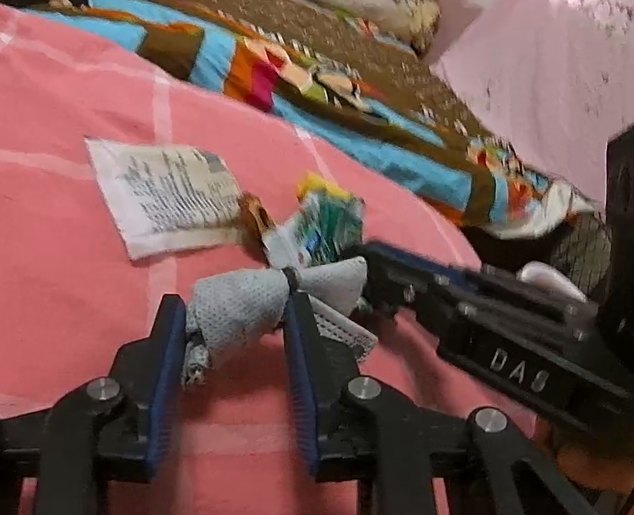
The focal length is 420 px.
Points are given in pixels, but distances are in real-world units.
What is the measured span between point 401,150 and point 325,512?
1.950 feet

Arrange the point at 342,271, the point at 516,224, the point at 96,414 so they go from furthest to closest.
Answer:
the point at 516,224 > the point at 342,271 > the point at 96,414

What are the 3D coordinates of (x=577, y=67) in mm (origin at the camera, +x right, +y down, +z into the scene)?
(958, -604, 1174)

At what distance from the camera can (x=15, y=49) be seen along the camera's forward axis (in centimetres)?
16.8

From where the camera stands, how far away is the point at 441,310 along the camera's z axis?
138 millimetres

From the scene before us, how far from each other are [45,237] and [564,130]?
4.940ft

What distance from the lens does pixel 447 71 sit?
165.3 cm

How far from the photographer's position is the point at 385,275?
165 millimetres

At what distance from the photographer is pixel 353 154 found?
0.595 meters

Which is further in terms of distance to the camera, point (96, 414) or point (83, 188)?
point (83, 188)

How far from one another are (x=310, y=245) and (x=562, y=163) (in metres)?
1.369

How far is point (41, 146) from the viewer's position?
14.5 cm

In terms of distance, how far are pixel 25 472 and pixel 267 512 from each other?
0.233ft

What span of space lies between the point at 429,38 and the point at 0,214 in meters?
2.207

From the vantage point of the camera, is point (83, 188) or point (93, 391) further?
point (83, 188)

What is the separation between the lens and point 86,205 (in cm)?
14.1

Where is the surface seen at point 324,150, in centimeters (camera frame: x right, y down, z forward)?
(0.6, -7.2, 28.3)

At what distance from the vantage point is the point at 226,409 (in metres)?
0.122

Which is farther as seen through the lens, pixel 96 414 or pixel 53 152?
pixel 53 152

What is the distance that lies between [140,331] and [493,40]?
1817 mm

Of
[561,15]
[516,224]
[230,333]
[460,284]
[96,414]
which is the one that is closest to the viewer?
[96,414]

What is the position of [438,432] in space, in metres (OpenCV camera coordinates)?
(0.026, 0.036, 0.079)

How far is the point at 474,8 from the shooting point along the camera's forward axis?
1657 mm
